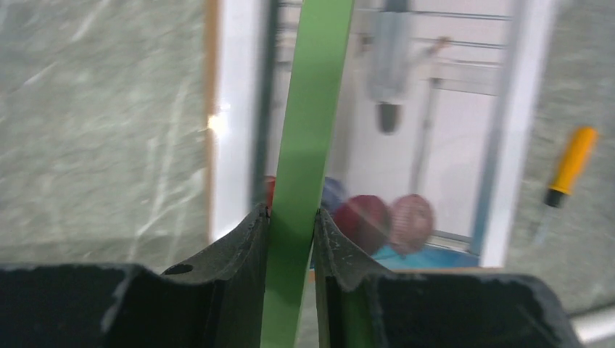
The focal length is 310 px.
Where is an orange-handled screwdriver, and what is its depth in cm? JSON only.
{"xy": [582, 143], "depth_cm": 31.7}
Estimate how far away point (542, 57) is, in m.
0.30
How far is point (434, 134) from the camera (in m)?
0.29
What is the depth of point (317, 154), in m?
0.13
